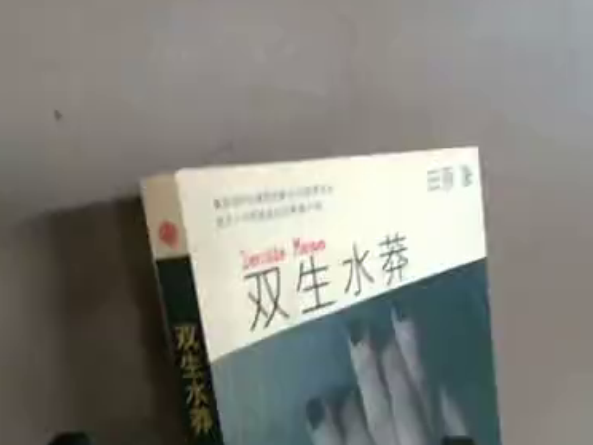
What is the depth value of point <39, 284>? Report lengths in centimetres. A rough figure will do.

17 cm

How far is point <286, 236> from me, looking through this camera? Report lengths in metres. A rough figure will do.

0.19 m

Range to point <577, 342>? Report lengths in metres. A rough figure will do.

0.36 m

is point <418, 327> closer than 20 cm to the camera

no

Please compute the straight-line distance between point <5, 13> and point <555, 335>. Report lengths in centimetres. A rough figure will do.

31 cm

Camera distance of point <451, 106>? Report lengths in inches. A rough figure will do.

11 in

